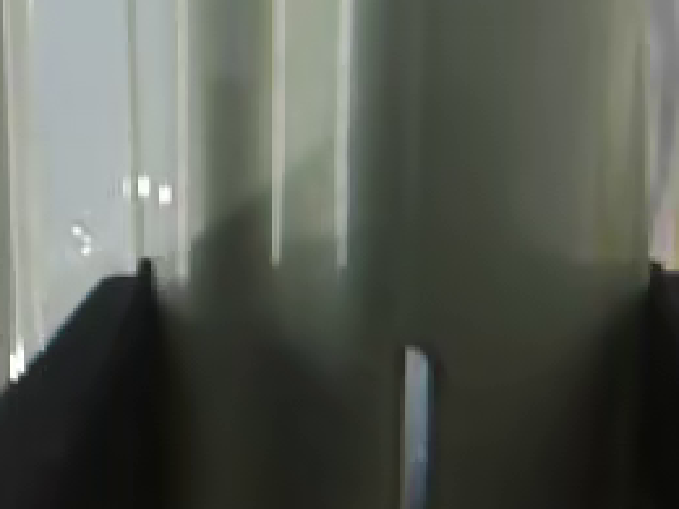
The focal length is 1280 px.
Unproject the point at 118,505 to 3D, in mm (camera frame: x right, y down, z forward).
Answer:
(-16, 18, 96)

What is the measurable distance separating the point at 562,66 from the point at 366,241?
18 millimetres

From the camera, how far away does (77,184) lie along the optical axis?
121 mm

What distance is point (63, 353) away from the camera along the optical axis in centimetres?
10.1

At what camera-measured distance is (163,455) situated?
0.109 meters

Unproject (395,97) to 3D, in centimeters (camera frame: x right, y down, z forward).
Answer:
(0.4, -1.0, 8.3)

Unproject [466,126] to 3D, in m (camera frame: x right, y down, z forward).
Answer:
(0.008, -0.009, 0.085)

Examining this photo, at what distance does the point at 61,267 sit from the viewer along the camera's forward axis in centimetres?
12.8

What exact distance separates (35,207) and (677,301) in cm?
6.4

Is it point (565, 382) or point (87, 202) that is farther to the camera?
point (87, 202)

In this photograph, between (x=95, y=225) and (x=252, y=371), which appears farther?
(x=95, y=225)

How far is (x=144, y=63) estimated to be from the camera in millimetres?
102

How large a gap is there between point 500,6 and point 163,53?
0.028 meters

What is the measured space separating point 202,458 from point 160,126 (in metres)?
0.027

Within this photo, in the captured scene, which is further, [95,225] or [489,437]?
[95,225]

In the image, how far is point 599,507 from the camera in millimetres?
106

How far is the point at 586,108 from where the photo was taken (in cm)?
9.0

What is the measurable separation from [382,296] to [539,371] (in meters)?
0.015

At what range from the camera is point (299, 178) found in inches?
3.52

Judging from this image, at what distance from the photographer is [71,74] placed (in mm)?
117
